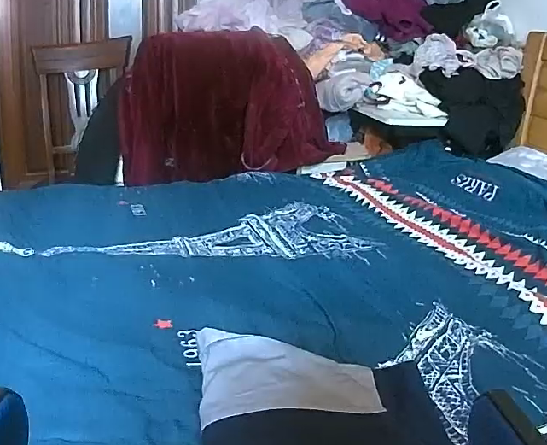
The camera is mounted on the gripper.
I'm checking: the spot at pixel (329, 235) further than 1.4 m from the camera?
no
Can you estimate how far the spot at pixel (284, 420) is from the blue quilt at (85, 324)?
Estimated: 36.1 cm.
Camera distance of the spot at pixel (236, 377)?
The spot at pixel (236, 377) sits about 58.7 cm away.
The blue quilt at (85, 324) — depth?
72.7 cm or so.
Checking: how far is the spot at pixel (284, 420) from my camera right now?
51.6 cm or so.
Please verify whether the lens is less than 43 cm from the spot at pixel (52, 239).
no
